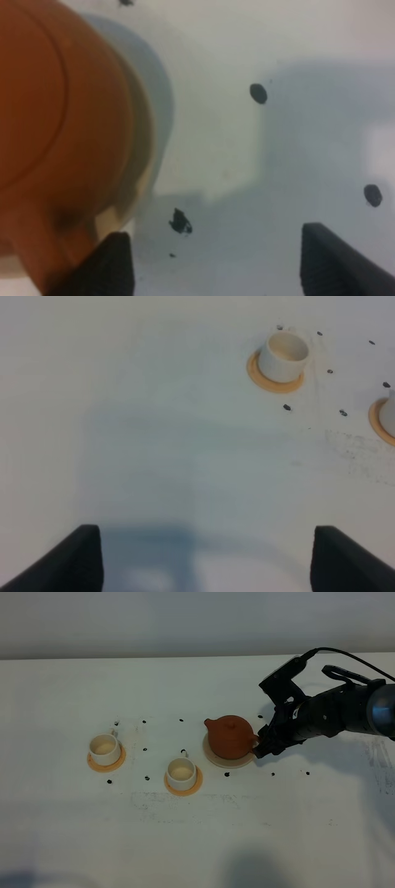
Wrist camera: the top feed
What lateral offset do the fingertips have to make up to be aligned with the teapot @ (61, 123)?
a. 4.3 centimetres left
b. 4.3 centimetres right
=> a
